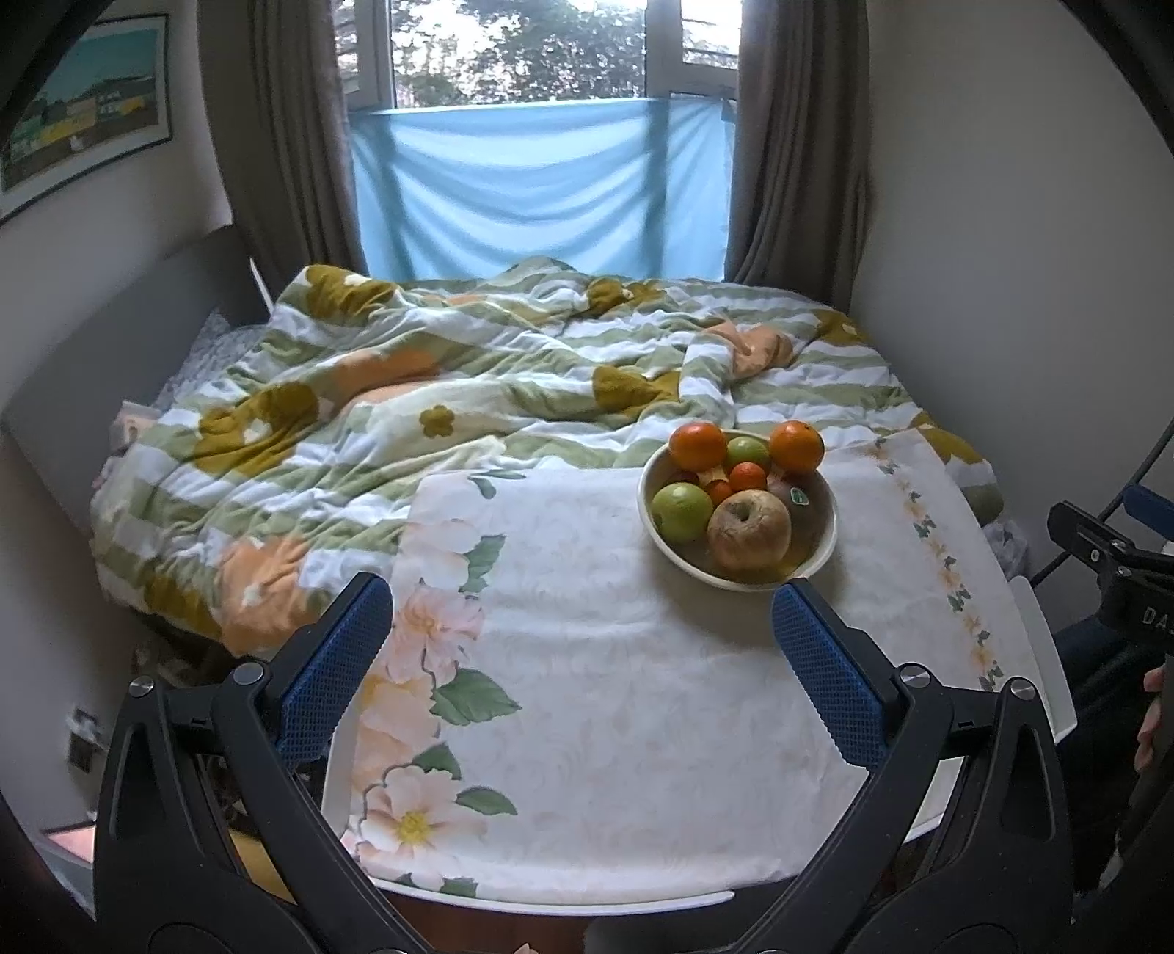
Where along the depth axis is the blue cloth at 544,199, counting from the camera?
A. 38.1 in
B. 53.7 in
B.
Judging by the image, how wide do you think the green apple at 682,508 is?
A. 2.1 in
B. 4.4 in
A.
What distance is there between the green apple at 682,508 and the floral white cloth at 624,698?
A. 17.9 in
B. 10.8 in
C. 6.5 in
C.
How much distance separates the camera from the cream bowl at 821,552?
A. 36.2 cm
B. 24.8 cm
A.
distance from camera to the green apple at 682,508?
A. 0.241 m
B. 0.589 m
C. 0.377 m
C.
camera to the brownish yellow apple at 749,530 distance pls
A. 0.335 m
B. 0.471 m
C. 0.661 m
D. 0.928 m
A.
